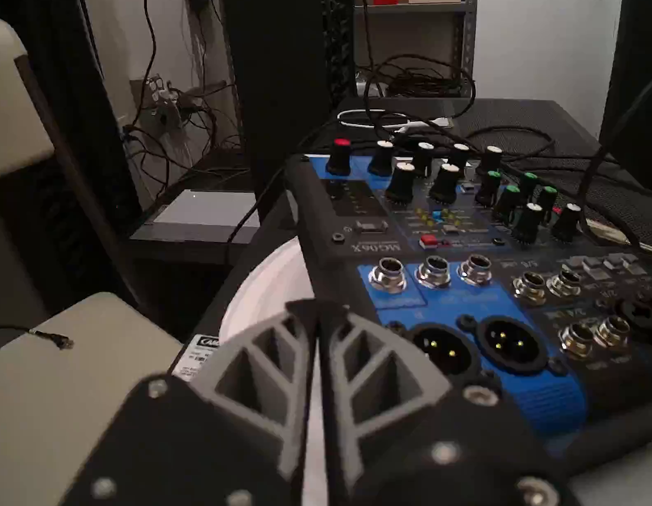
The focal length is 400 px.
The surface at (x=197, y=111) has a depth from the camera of 1.53 meters.
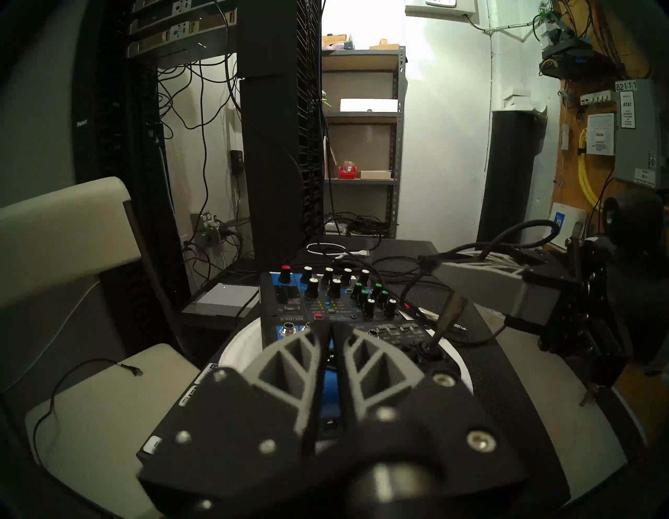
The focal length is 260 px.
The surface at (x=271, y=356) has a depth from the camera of 0.09 meters.
